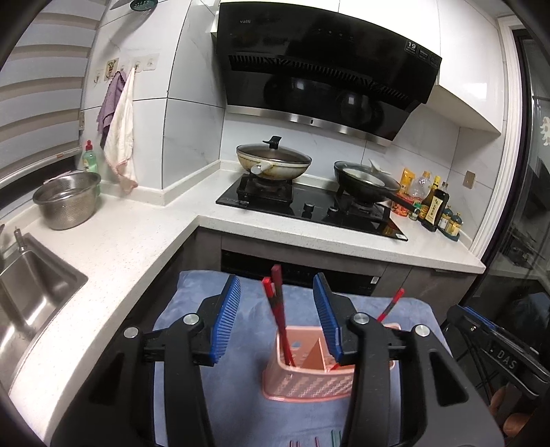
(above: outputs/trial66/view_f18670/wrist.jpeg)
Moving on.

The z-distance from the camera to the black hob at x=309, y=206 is 76.1 cm.
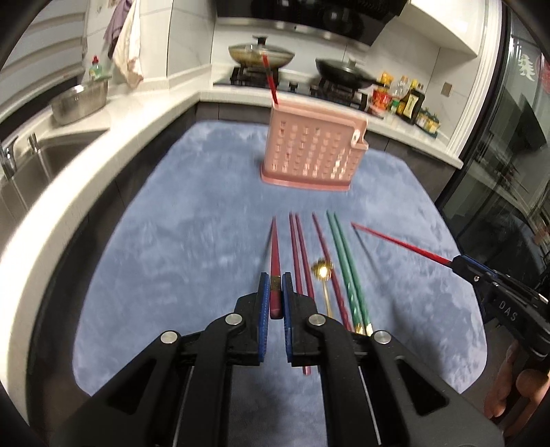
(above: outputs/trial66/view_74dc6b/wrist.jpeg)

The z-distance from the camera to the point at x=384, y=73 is 96.1 cm.
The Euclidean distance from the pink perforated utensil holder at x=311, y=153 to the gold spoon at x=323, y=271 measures 20.0 cm.
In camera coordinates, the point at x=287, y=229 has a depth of 32.2 cm.
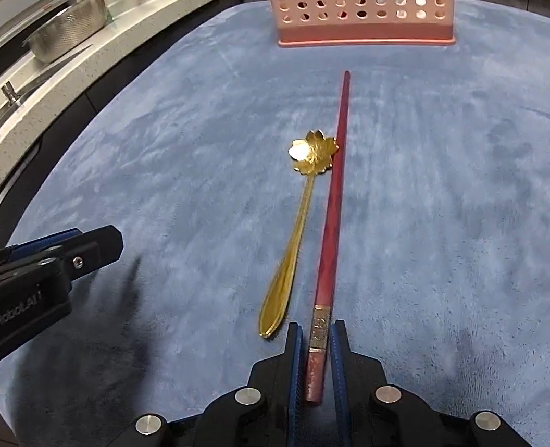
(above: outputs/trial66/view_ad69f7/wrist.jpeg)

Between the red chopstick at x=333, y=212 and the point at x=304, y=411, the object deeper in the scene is the red chopstick at x=333, y=212.
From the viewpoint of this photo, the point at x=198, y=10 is 56.0 cm away.
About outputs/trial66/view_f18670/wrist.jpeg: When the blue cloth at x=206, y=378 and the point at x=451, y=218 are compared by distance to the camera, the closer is the blue cloth at x=206, y=378.
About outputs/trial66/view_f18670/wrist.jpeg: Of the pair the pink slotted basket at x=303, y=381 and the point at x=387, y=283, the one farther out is the point at x=387, y=283.
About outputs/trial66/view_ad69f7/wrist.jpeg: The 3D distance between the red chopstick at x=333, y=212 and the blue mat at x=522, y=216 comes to 10.0 cm.
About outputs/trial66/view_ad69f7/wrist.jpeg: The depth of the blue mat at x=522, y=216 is 12.9 cm.
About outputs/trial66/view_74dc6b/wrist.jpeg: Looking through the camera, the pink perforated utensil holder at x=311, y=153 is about 34.7 cm away.
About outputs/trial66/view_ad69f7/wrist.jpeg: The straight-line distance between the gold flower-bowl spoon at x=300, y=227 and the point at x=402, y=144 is 8.2 cm.
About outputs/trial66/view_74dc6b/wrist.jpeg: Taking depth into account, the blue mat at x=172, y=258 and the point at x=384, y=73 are 147.8 cm apart.
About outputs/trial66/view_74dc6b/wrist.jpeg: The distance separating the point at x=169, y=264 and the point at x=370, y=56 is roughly 146.4 cm.
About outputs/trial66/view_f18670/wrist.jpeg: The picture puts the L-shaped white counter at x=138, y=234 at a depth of 47.9 cm.
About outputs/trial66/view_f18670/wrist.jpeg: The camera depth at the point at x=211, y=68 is 68.8 cm.
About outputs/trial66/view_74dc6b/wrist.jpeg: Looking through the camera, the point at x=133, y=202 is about 30.8 cm away.
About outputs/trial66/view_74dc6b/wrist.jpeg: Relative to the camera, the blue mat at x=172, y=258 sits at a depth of 25.7 cm.
